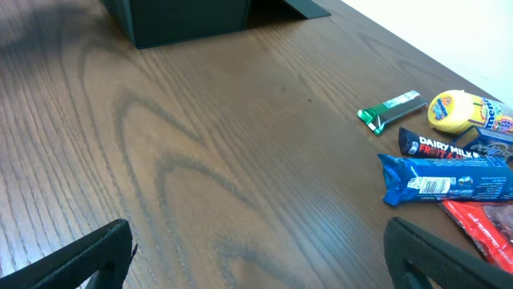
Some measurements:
<question>Looking across the image horizontally, which side of the red packet seen at x=485, y=217 are the gripper fingers on?
a: left
b: right</question>
<answer>a: left</answer>
<question>For the blue Eclipse pack seen at x=421, y=179 to reach the location of the red packet seen at x=485, y=217, what distances along the camera's left/right, up/down and forward/back are needed?
a: 65 mm left, 38 mm up, 4 mm forward
b: 65 mm right, 38 mm down, 4 mm forward
c: 65 mm left, 38 mm down, 4 mm forward
d: 65 mm right, 38 mm up, 4 mm forward</question>
<answer>b: 65 mm right, 38 mm down, 4 mm forward</answer>
